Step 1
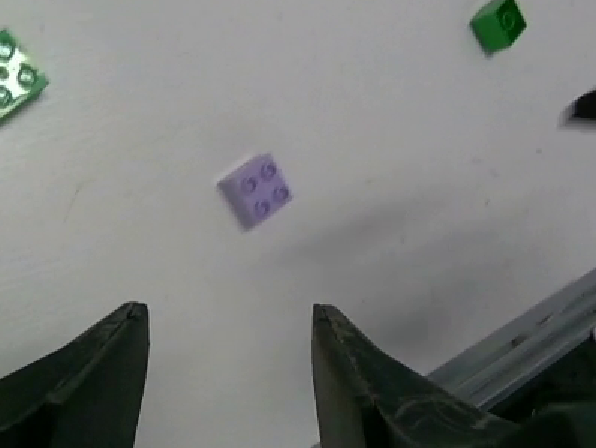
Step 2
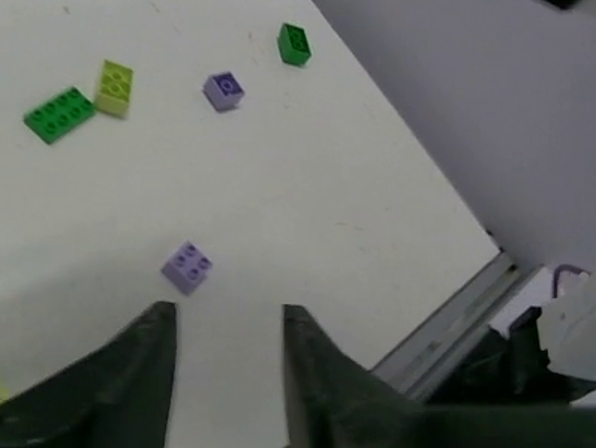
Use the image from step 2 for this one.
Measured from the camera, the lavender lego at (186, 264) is 517 mm away.
